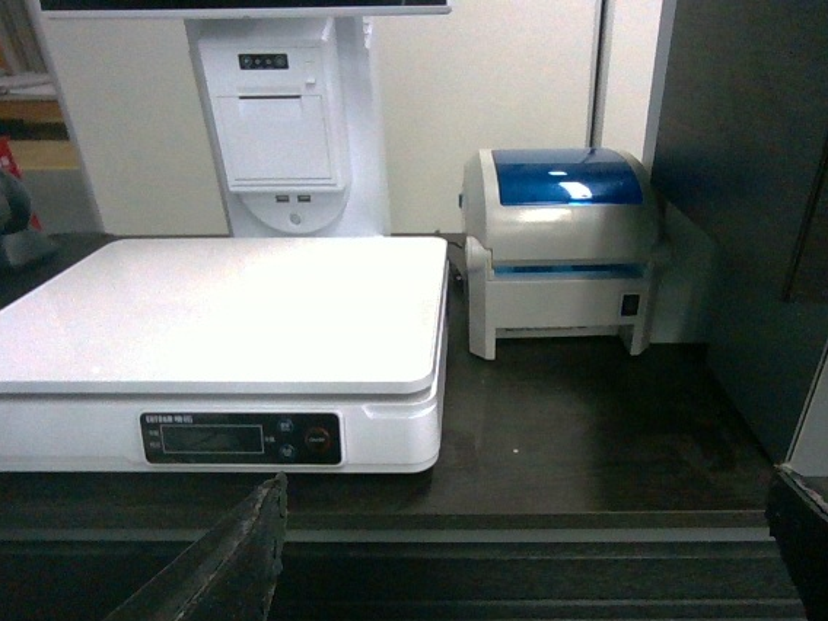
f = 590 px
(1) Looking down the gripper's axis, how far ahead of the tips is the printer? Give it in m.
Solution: 0.415m.
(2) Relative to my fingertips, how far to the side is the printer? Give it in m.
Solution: Right by 0.066m.
